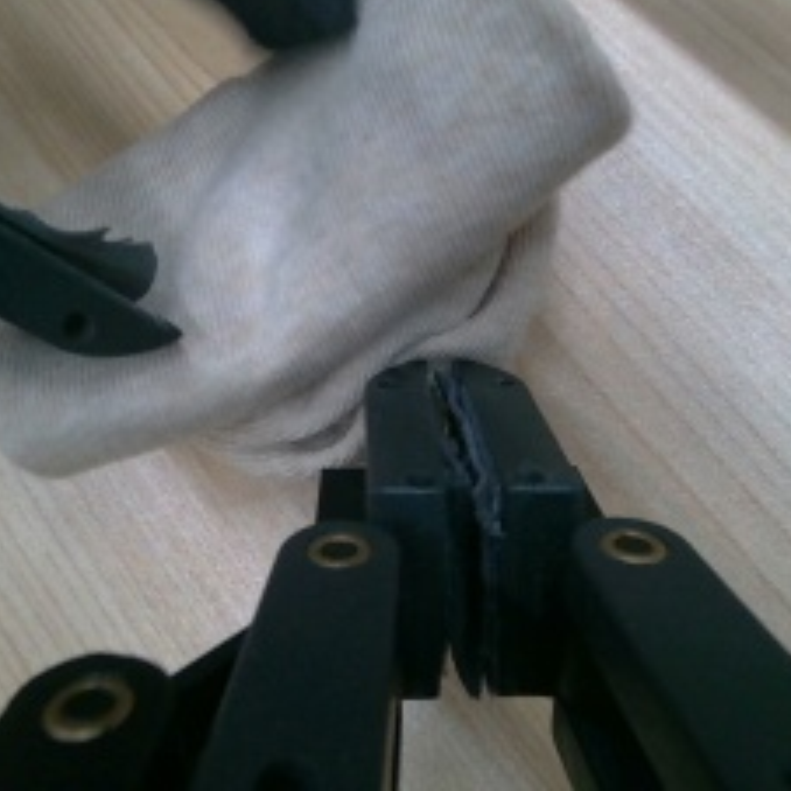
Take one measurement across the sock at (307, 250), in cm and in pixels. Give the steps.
True span ≈ 8.7 cm
Opposite edges: (39, 473), (584, 22)
Apparent span = √((584 - 39)² + (473 - 22)²) = 707 px
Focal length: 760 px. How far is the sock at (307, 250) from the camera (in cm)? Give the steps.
Distance = focal length · true span / apparent span = 760 · 8.7 / 707 = 9.4 cm
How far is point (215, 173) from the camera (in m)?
0.098
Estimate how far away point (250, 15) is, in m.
0.095
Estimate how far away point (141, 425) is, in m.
0.098
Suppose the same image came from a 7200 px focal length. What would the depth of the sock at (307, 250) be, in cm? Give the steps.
Distance = focal length · true span / apparent span = 7200 · 8.7 / 707 = 88.6 cm
